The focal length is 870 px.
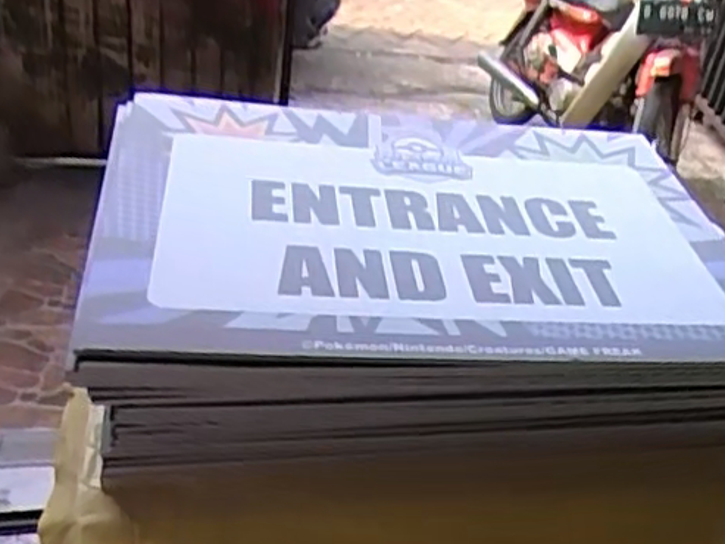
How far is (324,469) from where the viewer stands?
682mm

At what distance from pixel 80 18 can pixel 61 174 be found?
0.459 m

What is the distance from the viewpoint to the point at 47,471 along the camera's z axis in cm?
177.5

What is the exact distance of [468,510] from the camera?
2.216 feet

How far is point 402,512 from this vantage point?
67.5cm

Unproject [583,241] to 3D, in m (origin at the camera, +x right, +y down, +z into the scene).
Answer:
(0.212, -0.029, 0.824)

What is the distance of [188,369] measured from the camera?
24.67 inches

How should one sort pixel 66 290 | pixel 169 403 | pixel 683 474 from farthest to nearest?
pixel 66 290 > pixel 683 474 > pixel 169 403

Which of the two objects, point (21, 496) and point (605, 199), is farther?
point (21, 496)

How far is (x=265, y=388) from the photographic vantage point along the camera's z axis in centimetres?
64.2

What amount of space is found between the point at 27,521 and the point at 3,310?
2.369 ft

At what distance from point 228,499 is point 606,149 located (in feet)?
1.933

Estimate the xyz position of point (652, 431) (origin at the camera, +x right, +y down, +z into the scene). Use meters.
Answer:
(0.243, 0.134, 0.719)

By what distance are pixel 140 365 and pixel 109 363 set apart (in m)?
0.020

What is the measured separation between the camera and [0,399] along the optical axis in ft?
6.532

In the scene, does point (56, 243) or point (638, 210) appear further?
point (56, 243)

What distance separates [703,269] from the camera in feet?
2.618

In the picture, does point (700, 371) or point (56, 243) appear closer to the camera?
point (700, 371)

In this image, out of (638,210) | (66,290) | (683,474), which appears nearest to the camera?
(683,474)

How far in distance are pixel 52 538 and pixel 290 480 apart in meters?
0.172

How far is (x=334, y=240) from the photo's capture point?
2.504ft

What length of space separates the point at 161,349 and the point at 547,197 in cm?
43.1

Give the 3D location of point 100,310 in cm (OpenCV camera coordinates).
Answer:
(-18.6, 2.7, 64.0)
